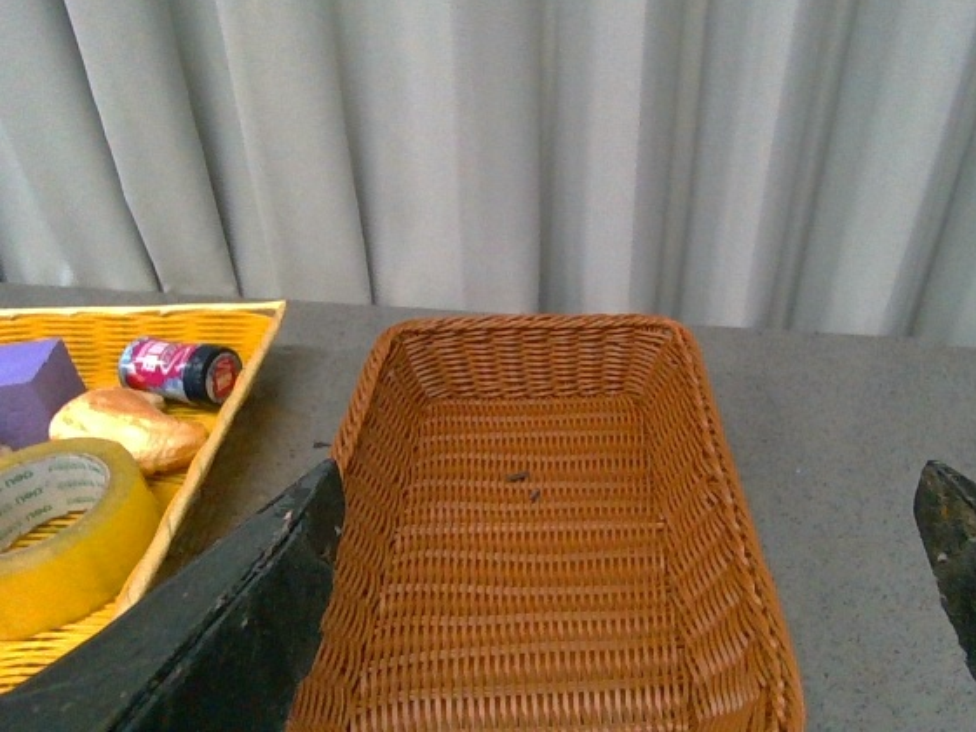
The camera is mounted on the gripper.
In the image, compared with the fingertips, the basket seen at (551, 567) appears lower.
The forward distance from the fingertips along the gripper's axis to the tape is 17.0 centimeters.
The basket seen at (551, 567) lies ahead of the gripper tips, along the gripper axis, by 20.9 centimeters.
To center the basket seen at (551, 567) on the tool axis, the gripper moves 1.3 centimeters to the left and 26.3 centimeters down.
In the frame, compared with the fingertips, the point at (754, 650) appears lower.
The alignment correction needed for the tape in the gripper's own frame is 27.5 centimeters to the left and 23.1 centimeters down.
